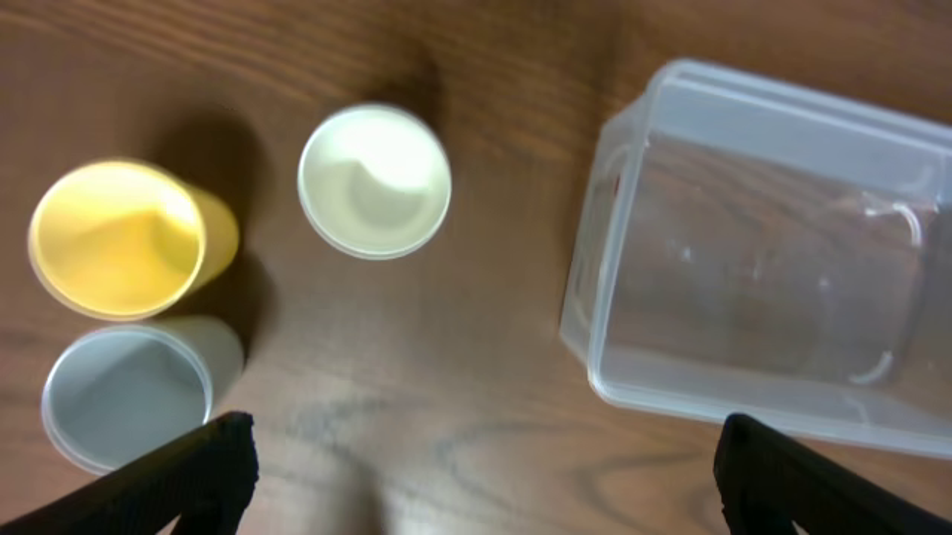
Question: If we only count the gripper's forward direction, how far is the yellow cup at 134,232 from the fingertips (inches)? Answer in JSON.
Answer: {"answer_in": 8.0}

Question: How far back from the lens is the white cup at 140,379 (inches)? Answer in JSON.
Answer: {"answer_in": 12.0}

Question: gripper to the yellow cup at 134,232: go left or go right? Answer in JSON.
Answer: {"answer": "left"}

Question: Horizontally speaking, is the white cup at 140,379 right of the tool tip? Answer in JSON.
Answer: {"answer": false}

